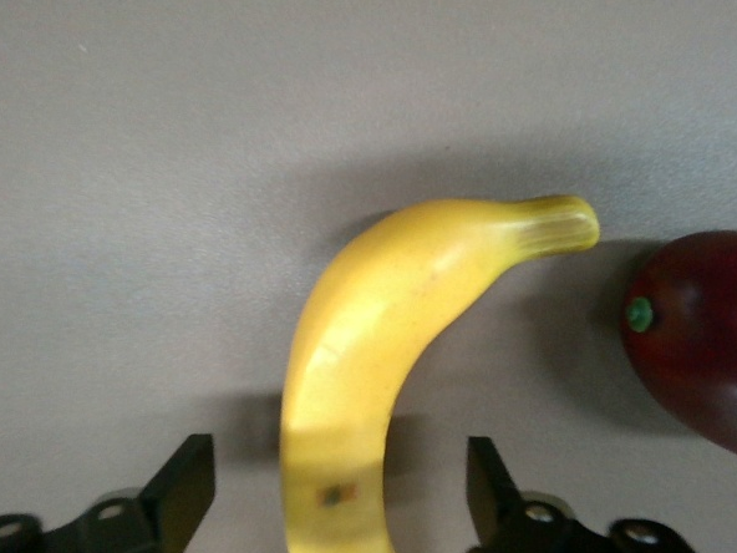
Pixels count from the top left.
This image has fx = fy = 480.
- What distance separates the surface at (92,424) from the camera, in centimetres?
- 17.7 cm
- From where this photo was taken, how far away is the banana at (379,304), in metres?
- 0.133 m
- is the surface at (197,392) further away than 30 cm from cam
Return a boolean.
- false
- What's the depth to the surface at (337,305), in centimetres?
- 13.5 cm
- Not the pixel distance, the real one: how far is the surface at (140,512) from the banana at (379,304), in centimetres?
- 7.5 cm
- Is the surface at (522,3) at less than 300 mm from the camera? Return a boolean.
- true
